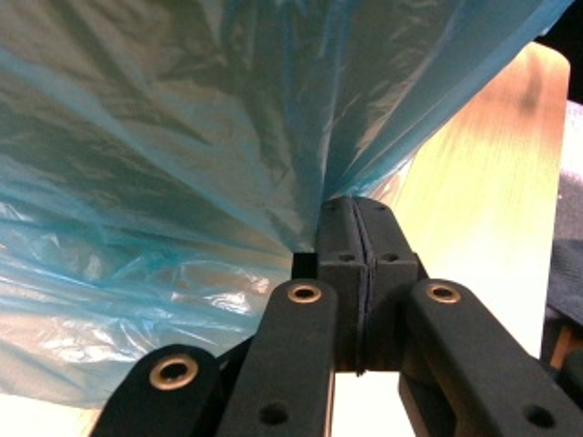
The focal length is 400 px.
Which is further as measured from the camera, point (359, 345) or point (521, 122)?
point (521, 122)

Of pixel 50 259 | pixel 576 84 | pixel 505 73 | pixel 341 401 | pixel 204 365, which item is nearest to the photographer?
pixel 204 365

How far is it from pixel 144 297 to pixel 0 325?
6.3 cm

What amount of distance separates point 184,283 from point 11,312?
80mm

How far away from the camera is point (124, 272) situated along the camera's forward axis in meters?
0.21

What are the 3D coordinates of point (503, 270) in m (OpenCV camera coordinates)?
(0.130, 0.032, 0.235)

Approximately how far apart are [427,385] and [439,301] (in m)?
0.01

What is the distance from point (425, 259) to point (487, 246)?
0.150ft

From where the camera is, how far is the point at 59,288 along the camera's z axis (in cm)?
20.3

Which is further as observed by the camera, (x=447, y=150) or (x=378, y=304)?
(x=447, y=150)

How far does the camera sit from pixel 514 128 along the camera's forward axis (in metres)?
0.32

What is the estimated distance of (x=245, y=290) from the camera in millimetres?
207

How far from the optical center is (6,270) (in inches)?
8.09

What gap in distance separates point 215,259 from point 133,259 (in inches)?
1.65

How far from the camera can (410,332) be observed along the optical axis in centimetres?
7.3

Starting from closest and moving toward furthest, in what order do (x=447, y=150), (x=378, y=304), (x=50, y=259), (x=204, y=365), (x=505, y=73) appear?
(x=204, y=365), (x=378, y=304), (x=50, y=259), (x=447, y=150), (x=505, y=73)

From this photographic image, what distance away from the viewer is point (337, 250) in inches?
3.40

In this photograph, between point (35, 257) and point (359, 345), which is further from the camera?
point (35, 257)

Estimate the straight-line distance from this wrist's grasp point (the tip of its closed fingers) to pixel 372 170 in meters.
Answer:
0.04

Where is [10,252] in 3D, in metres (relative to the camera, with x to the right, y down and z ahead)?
(-0.144, 0.017, 0.209)

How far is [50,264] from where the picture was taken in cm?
20.8

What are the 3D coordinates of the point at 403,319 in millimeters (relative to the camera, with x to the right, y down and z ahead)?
(22, 20, 78)

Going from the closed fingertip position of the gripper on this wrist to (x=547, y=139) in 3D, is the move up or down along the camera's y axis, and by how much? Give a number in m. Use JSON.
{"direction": "up", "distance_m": 0.073}

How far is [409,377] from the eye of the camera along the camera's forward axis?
0.08 meters

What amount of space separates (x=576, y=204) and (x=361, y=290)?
4.272 feet

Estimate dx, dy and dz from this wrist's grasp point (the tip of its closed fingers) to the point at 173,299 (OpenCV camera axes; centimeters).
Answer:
(-7.6, 3.4, 9.2)

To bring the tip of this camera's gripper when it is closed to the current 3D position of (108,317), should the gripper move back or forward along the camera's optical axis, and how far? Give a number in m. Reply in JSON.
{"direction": "forward", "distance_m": 0.085}
